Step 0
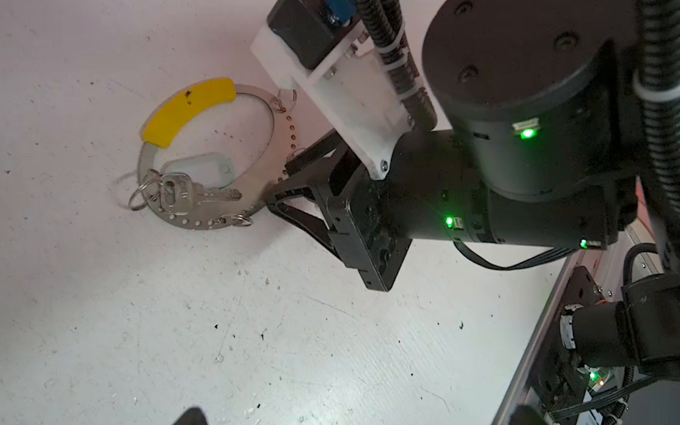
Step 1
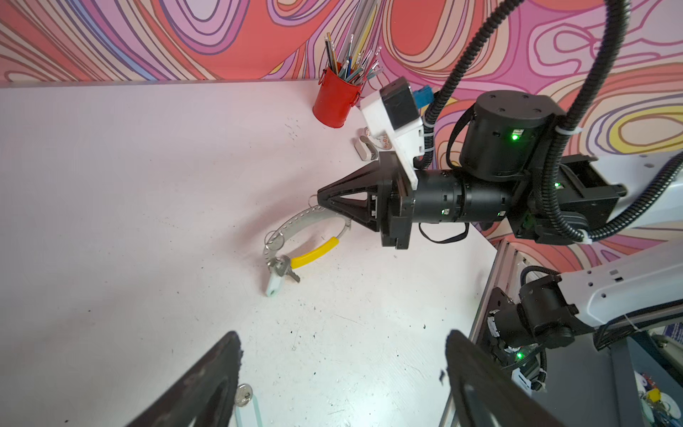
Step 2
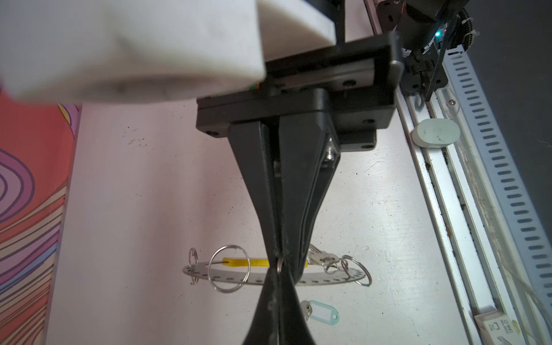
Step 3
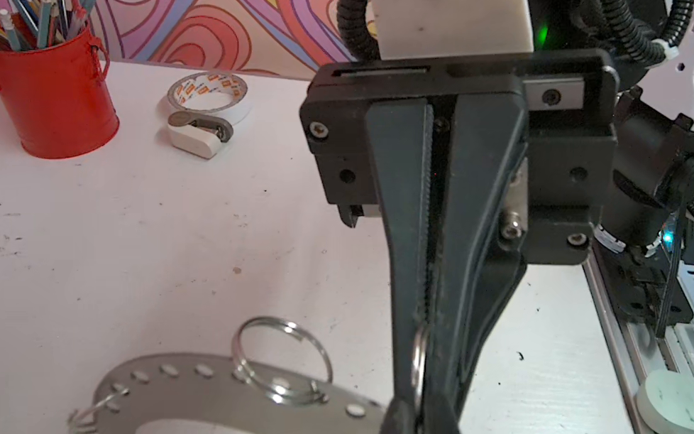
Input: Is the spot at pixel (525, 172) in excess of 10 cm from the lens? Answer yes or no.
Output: Yes
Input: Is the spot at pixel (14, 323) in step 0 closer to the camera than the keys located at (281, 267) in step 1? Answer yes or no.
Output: Yes
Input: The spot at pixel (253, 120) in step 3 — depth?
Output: 60 cm
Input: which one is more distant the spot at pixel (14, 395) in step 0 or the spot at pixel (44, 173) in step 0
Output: The spot at pixel (44, 173) in step 0
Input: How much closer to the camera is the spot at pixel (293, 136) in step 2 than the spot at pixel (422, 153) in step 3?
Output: 5 cm
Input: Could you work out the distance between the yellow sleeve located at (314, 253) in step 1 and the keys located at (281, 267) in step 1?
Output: 5 cm
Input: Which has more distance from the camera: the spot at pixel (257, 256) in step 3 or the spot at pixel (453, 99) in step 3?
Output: The spot at pixel (257, 256) in step 3
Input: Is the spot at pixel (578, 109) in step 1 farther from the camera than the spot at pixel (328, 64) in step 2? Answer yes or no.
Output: Yes
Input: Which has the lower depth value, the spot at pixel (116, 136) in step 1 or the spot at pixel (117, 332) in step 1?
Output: The spot at pixel (117, 332) in step 1
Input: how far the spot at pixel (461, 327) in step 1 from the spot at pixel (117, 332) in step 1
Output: 50 cm
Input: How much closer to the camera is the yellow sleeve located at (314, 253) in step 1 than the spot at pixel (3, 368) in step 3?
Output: 7 cm
